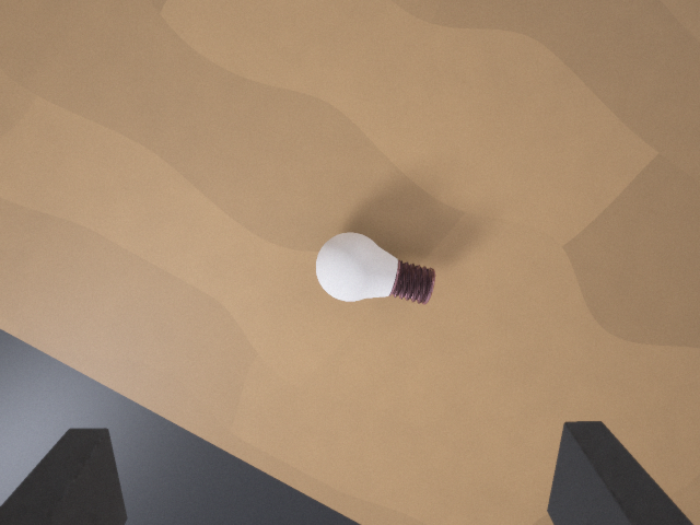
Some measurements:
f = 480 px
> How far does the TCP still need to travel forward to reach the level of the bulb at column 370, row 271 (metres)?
About 0.114 m along the axis.
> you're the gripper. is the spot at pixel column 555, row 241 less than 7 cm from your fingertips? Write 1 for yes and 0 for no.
0
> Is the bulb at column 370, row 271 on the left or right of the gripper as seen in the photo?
Going by the photo, right.
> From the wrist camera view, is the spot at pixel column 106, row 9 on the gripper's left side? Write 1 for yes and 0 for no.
1
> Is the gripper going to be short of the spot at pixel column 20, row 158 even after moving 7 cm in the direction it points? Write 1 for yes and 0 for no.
1
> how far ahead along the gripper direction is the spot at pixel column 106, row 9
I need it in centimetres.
Roughly 14.6 cm.
